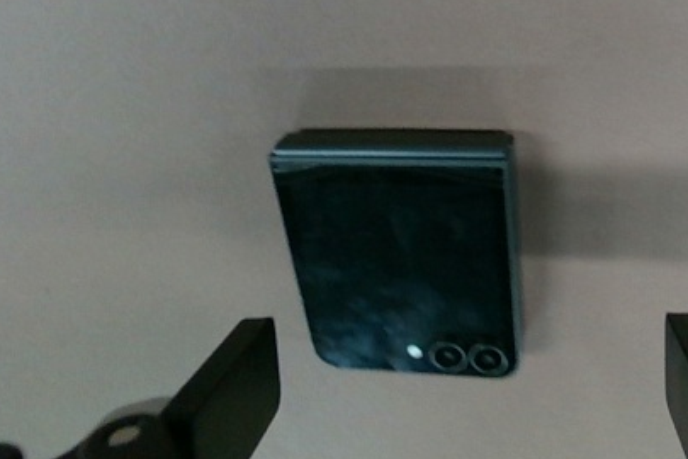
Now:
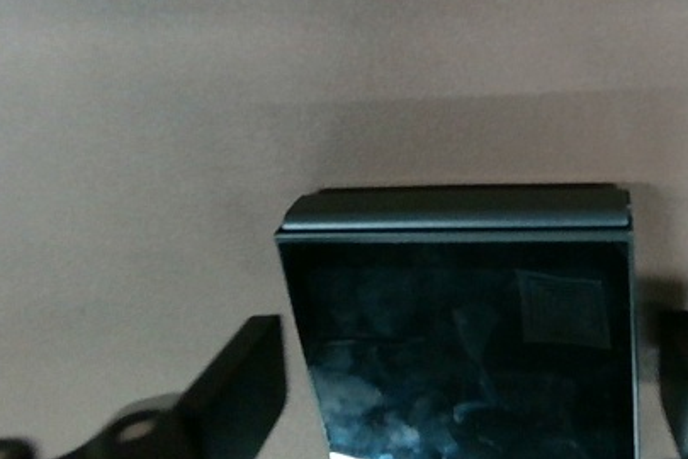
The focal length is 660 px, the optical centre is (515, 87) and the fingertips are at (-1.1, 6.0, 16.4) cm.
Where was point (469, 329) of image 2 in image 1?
[400, 226]
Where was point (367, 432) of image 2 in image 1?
[331, 299]
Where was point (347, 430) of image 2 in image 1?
[317, 298]
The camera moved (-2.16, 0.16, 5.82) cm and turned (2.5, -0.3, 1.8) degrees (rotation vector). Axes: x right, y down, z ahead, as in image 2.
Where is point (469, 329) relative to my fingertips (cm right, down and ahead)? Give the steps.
Match in image 1: (400, 226)
Lens distortion: small
With the camera's turn undone = (400, 226) rotated by (-2.5, 0.3, -1.8) degrees = (407, 260)
Disparity in y = 260 - 329 = -69 px
Pixels from centre = 260 - 87 = 173 px
Depth = (focal length × move down - pixels from centre × move ahead) / disparity = (660 × 0.16 - 173 × 5.82) / (-69) = (105.6 - 1006.86) / (-69) = -901.26 / (-69) = 13.1 cm
Right of the camera = (x - centre x) × depth / focal length = (469 - 515) × 13.1 / 660 = -0.9 cm
Down from the camera = (y - centre y) × depth / focal length = (329 - 87) × 13.1 / 660 = 4.8 cm
From the fingertips = (right, down, depth) - fingertips = (-0.9, 4.8, 13.1) - (-1.1, 6.0, 16.4) = (0.2, -1.2, -3.3) cm
Between the fingers? maybe
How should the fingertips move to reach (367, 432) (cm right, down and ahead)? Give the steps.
Match in image 1: (331, 299)
Lens distortion: small
With the camera's turn undone = (331, 299) rotated by (-2.5, 0.3, -1.8) degrees = (339, 337)
Disparity in y = 337 - 432 = -95 px
Pixels from centre = 337 - 87 = 250 px
Depth = (focal length × move down - pixels from centre × move ahead) / disparity = (660 × 0.16 - 250 × 5.82) / (-95) = (105.6 - 1455) / (-95) = -1349.4 / (-95) = 14.2 cm
Right of the camera = (x - centre x) × depth / focal length = (367 - 515) × 14.2 / 660 = -3.2 cm
Down from the camera = (y - centre y) × depth / focal length = (432 - 87) × 14.2 / 660 = 7.4 cm
From the fingertips = (right, down, depth) - fingertips = (-3.2, 7.4, 14.2) - (-1.1, 6.0, 16.4) = (-2.1, 1.4, -2.2) cm
Between the fingers? maybe
